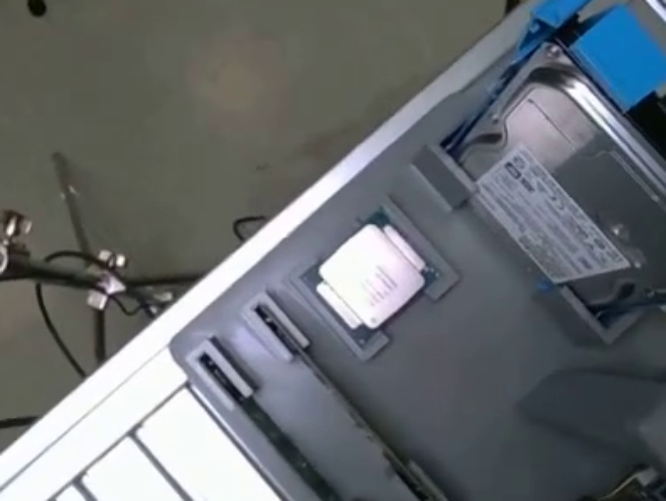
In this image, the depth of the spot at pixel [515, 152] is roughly 0.27 m.
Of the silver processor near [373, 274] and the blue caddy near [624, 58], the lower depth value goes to the blue caddy.
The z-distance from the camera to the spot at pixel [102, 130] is 1.21 m.
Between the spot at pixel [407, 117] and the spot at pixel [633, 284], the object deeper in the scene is the spot at pixel [407, 117].
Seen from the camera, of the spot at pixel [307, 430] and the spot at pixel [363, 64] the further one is the spot at pixel [363, 64].
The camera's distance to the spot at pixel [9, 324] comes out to 1.15 m.
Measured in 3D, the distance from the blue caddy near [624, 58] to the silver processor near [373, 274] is 0.16 m.
